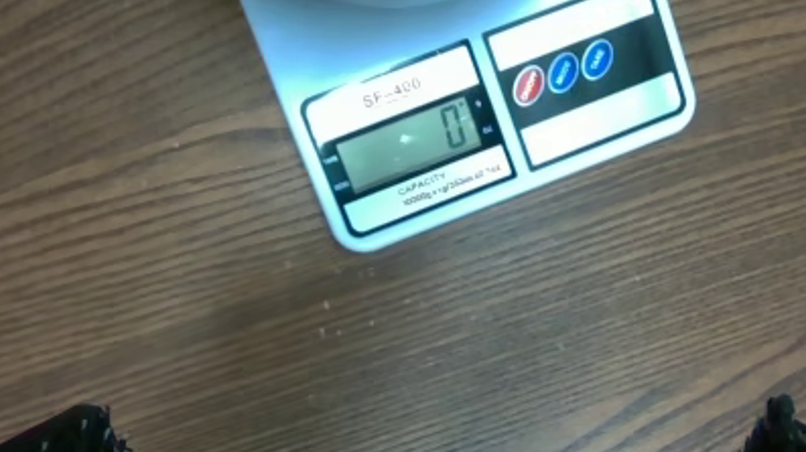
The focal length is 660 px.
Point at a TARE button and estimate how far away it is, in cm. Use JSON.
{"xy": [597, 57], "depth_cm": 25.3}
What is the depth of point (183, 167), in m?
0.262
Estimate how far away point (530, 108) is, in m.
0.253
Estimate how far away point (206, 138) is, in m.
0.263
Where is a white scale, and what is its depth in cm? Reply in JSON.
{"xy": [472, 82], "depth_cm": 24.9}
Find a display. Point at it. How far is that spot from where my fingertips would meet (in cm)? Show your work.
Where the fingertips would meet: at (434, 446), depth: about 9.5 cm
Display: at (431, 136), depth: about 25.0 cm
Forward = object depth - fingertip depth = 25.0 - 9.5 = 15.5 cm
Right of the fingertips: about -0.3 cm
Down from the fingertips: about -6.3 cm
Total distance = sqrt(forward^2 + right^2 + down^2) = sqrt(15.5^2 + (-0.3)^2 + (-6.3)^2) = 16.7 cm
